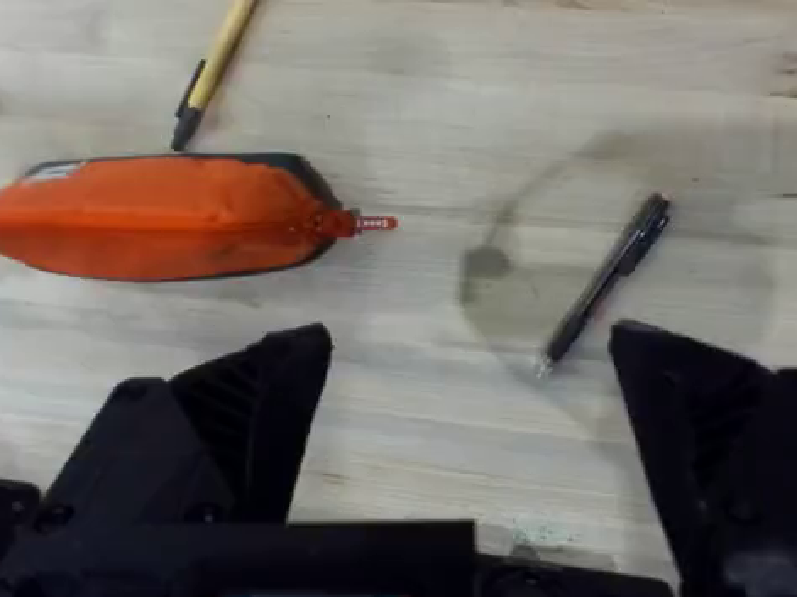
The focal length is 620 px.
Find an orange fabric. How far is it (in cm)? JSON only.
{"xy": [178, 217], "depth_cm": 36.0}
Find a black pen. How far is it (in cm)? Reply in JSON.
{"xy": [645, 229], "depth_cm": 39.3}
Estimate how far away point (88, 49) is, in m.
0.431
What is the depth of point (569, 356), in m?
0.423
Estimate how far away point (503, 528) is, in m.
0.451
